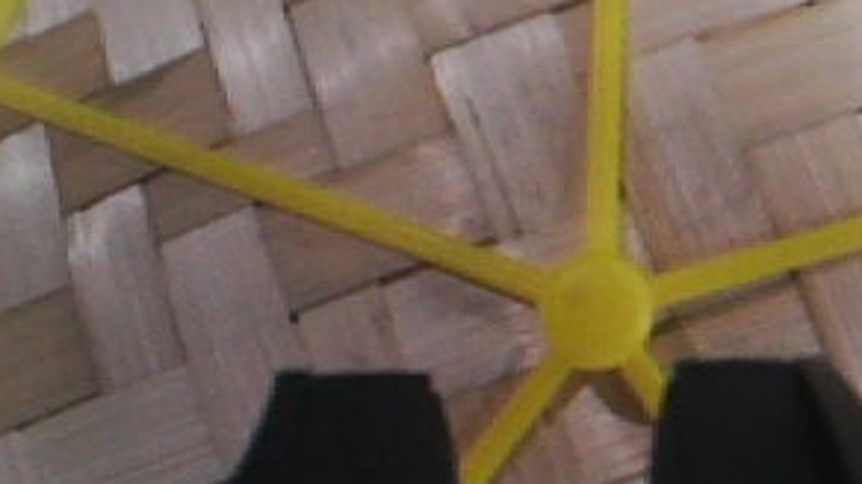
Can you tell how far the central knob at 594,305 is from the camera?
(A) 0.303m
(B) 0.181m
(B) 0.181m
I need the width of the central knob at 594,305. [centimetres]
1.4cm
